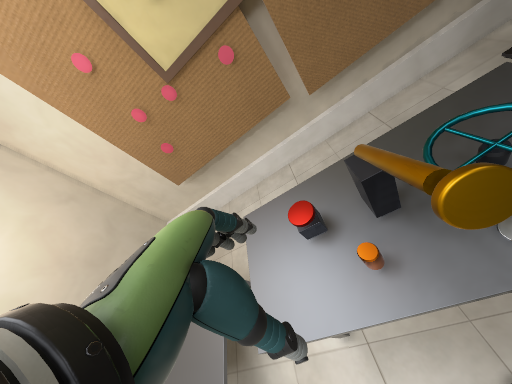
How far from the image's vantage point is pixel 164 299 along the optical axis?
69 millimetres

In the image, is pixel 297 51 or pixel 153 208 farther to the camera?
pixel 153 208

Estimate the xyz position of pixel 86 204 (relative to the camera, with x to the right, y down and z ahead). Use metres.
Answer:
(-1.984, 0.146, 2.171)

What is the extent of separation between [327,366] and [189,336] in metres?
0.95

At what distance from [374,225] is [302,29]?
1.53 m

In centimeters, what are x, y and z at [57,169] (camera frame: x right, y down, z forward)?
(-224.5, -25.5, 209.8)

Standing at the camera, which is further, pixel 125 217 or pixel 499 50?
pixel 125 217

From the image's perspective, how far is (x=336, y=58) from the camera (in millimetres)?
1551

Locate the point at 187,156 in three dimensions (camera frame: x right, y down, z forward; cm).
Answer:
(-74.0, -38.4, 200.3)

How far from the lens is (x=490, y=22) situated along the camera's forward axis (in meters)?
1.57

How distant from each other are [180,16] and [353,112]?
174.0 cm

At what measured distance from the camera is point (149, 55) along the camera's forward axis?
1359 mm

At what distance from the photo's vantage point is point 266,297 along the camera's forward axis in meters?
0.73

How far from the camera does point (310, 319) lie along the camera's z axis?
0.60m

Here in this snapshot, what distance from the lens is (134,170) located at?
224.1 centimetres

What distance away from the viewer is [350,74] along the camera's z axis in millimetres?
1819

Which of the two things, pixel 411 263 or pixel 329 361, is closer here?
pixel 411 263

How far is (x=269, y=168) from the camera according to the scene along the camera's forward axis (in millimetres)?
2348

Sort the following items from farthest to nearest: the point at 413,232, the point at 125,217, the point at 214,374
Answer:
the point at 125,217 → the point at 214,374 → the point at 413,232

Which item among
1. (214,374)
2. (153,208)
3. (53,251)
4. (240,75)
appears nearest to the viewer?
(214,374)

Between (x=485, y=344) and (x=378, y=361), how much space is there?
0.47 m

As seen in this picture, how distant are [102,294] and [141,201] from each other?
9.750ft

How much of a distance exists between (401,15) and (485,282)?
192.5 cm
